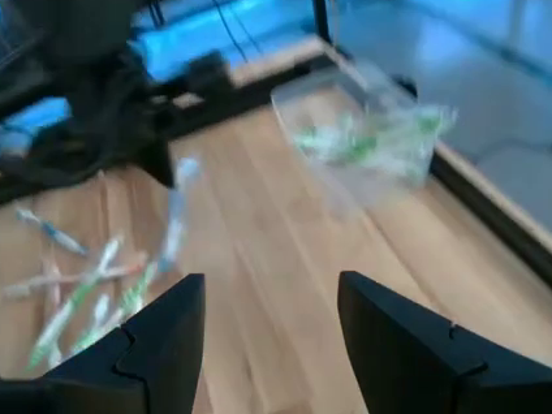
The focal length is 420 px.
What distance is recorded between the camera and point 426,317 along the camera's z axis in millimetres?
79

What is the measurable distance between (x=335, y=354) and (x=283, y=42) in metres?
2.778

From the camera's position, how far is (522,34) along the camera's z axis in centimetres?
233.5

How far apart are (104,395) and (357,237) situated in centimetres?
44.8

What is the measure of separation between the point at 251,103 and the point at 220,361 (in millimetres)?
451

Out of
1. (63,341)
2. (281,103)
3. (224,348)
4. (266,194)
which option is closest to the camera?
(224,348)

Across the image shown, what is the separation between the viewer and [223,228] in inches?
20.73

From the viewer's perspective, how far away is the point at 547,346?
35.7 cm

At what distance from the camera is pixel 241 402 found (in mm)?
365

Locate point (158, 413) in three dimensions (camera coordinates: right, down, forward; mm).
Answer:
(-18, 31, 61)

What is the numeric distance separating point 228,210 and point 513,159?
4.984 ft

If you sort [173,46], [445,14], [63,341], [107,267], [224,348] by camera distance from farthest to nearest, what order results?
[173,46] > [445,14] > [107,267] > [63,341] > [224,348]

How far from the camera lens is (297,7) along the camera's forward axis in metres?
3.245

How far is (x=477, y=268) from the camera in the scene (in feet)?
1.379

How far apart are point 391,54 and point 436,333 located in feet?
8.691

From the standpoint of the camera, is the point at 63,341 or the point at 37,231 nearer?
the point at 63,341

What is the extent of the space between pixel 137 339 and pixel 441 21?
2.978m

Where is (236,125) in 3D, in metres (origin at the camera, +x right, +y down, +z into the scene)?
(-0.066, -0.133, 0.689)

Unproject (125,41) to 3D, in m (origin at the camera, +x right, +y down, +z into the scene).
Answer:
(-0.105, -0.116, 0.286)

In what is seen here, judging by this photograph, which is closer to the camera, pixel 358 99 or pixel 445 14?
pixel 358 99

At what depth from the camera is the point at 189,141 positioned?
0.685m

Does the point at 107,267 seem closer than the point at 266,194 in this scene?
Yes

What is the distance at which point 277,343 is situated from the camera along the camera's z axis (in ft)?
1.316
